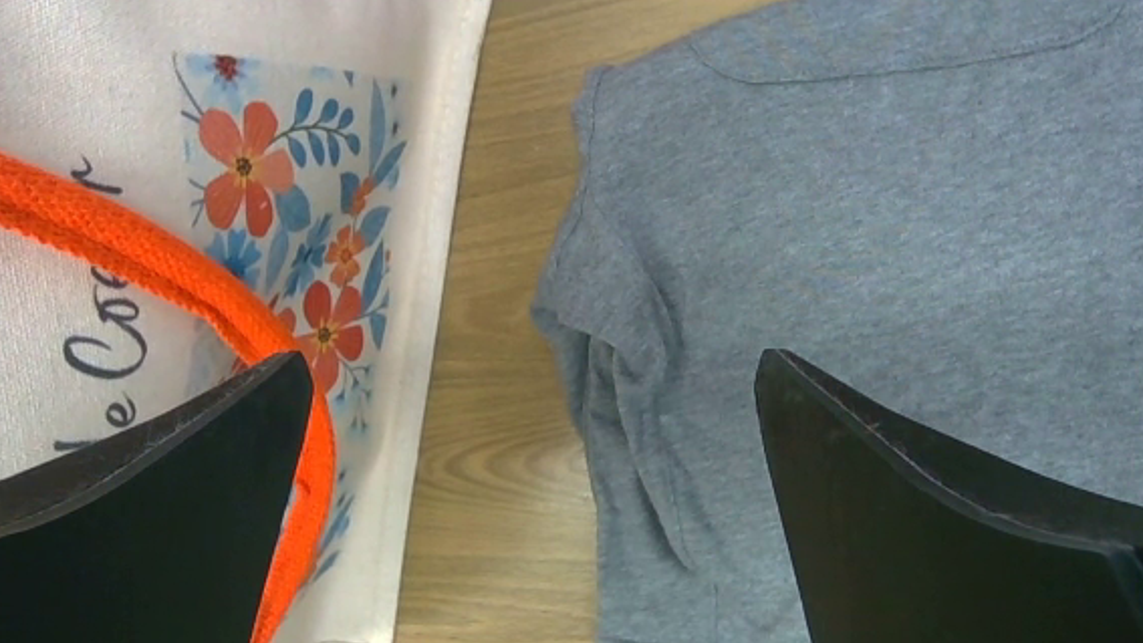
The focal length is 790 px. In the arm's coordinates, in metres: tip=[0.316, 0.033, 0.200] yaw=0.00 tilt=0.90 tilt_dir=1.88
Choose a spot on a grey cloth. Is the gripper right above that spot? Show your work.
Grey cloth: at (914, 178)
Spot straight below the gripper: (698, 301)
Gap right in the image ≈ 0.075 m
Gap up in the image ≈ 0.043 m
Image right, in the arm's axes = (cos(yaw), sin(yaw)) = (cos(0.00), sin(0.00)) = (1.000, 0.000)
Image up, in the arm's axes = (-sin(yaw), cos(yaw)) = (0.000, 1.000)
Move = gap right × image right + gap up × image up = 0.075 × (1.000, 0.000) + 0.043 × (0.000, 1.000) = (0.075, 0.043) m
New position = tip + move = (0.316, 0.033) + (0.075, 0.043) = (0.391, 0.076) m
Length of the move = √(0.075² + 0.043²) = 0.086 m
Lined up (within 0.02 m)? 0.086 ≥ 0.02, so no
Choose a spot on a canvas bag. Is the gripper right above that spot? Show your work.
Canvas bag: at (144, 19)
Spot straight below the gripper: (698, 301)
Gap right in the image ≈ -0.112 m
Gap up in the image ≈ 0.081 m
Image right, in the arm's axes = (cos(yaw), sin(yaw)) = (cos(0.00), sin(0.00)) = (1.000, 0.000)
Image up, in the arm's axes = (-sin(yaw), cos(yaw)) = (0.000, 1.000)
Move = gap right × image right + gap up × image up = -0.112 × (1.000, 0.000) + 0.081 × (0.000, 1.000) = (-0.112, 0.081) m
New position = tip + move = (0.316, 0.033) + (-0.112, 0.081) = (0.204, 0.114) m
Length of the move = √((-0.112)² + 0.081²) = 0.138 m
Lined up (within 0.02 m)? 0.138 ≥ 0.02, so no
